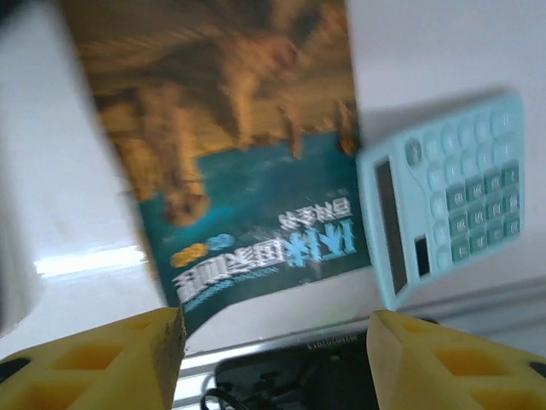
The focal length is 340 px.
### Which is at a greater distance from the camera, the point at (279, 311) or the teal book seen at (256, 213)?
the point at (279, 311)

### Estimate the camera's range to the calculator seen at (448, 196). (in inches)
9.3 in

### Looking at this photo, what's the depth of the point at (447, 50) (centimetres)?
22.2 cm

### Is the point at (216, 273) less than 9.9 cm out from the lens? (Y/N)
N

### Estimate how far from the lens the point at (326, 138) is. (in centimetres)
21.9 cm

